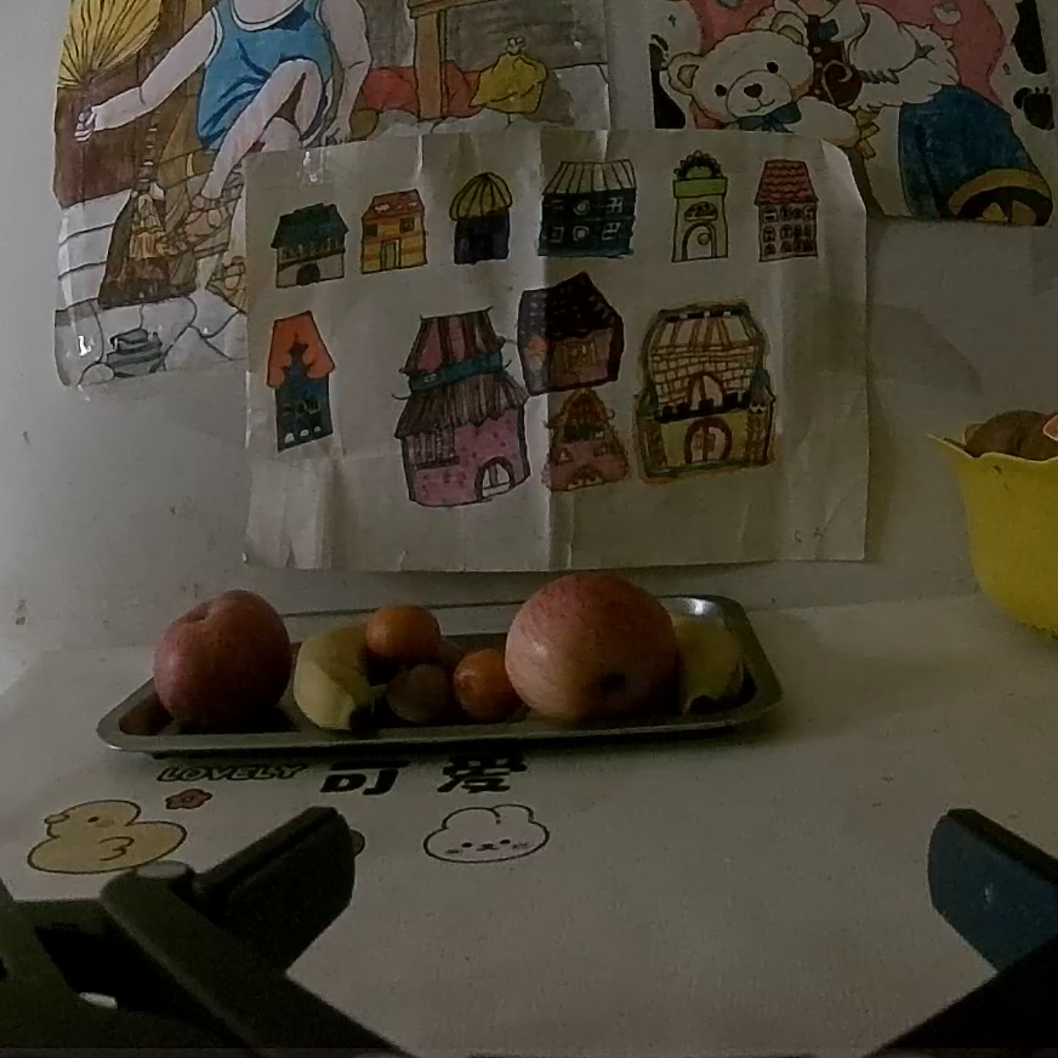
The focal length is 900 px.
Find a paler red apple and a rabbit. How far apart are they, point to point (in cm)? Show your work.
Paler red apple: at (591, 663), depth ≈ 33.9 cm
Rabbit: at (490, 835), depth ≈ 28.8 cm
Difference across the image ≈ 6.2 cm
Depth difference = 33.9 - 28.8 = 5.1 cm
Total distance = sqrt(difference across the image^2 + depth difference^2) = sqrt(6.2^2 + 5.1^2) = 8.0 cm
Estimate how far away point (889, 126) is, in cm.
48.9
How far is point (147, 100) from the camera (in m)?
0.454
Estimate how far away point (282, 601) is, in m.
0.532
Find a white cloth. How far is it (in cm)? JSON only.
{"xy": [755, 851], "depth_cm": 26.8}
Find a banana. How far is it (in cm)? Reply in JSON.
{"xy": [326, 687], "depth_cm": 34.4}
